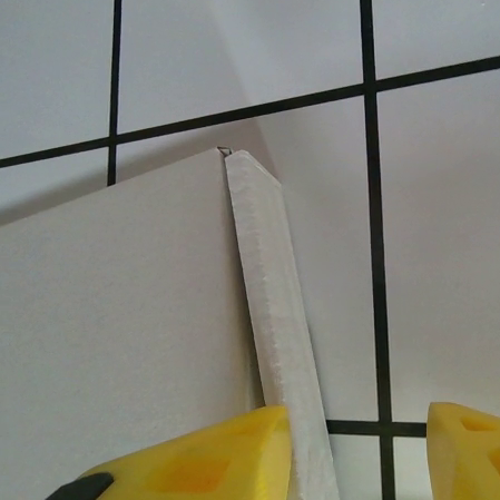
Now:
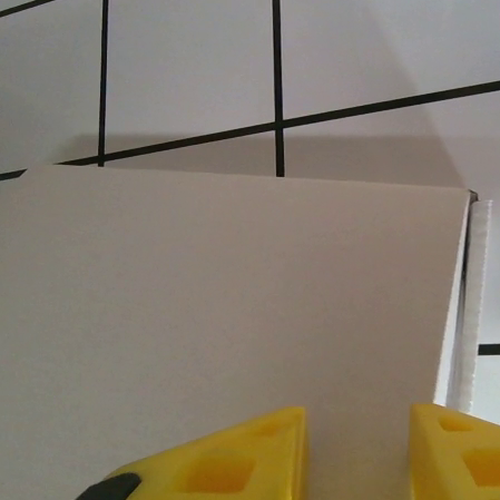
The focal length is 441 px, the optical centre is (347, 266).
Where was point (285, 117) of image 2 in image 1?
[118, 132]
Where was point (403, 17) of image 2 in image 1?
[248, 10]
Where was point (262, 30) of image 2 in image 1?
[101, 29]
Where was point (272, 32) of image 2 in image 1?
[111, 32]
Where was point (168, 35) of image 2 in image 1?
[7, 35]
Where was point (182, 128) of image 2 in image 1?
[15, 144]
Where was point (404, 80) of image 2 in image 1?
[244, 87]
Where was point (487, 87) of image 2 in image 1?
[334, 93]
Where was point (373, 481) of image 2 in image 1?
out of view
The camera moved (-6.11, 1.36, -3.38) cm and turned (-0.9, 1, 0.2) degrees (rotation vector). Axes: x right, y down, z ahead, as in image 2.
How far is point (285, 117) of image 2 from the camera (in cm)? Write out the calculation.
In image 1: (118, 132)
Lens distortion: small
With the camera's turn undone = (118, 132) rotated by (0.9, -1, -0.2) degrees = (106, 124)
Shift in x = 106 - 285 = -179 px
Pixels from centre = 106 - 347 = -241 px
Depth = (focal length · move right - pixels from centre · move ahead) / shift = (441 · (-6.11) - (-241) · (-3.38)) / (-179) = (-2694.51 - 814.58) / (-179) = -3509.09 / (-179) = 19.6 cm
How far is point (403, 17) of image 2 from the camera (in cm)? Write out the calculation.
In image 1: (248, 10)
Lens distortion: small
With the camera's turn undone = (248, 10) rotated by (0.9, -1, -0.2) degrees = (238, 0)
Shift in x = 238 - 403 = -165 px
Pixels from centre = 238 - 347 = -109 px
Depth = (focal length · move right - pixels from centre · move ahead) / shift = (441 · (-6.11) - (-109) · (-3.38)) / (-165) = (-2694.51 - 368.42) / (-165) = -3062.93 / (-165) = 18.6 cm
